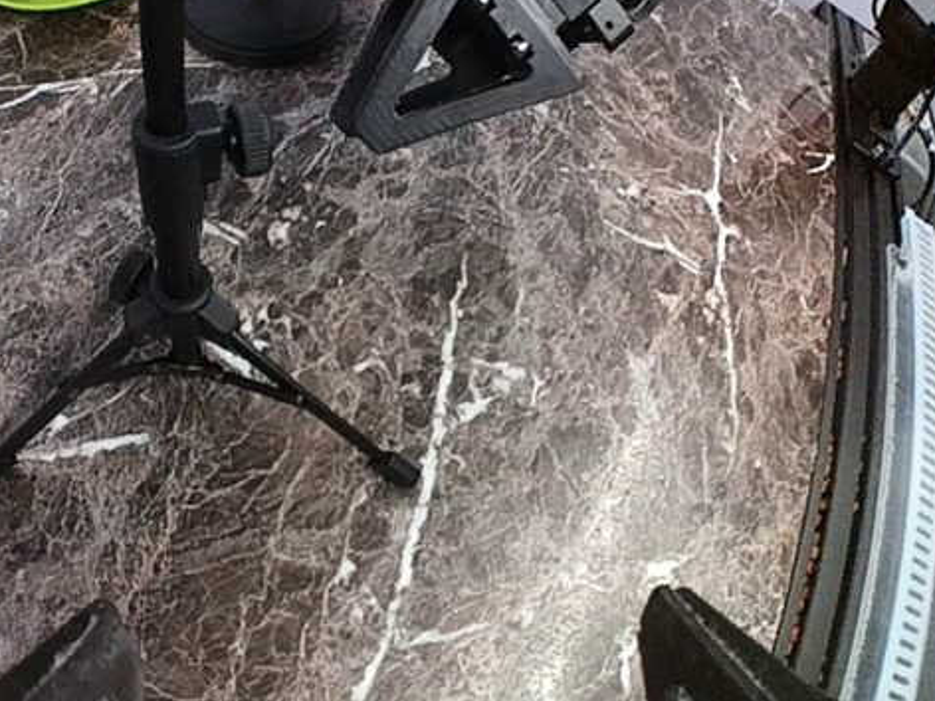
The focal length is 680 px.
**Is the tripod seen at (x=181, y=137) inside 5.7cm of the manipulator's finger tips?**
No.

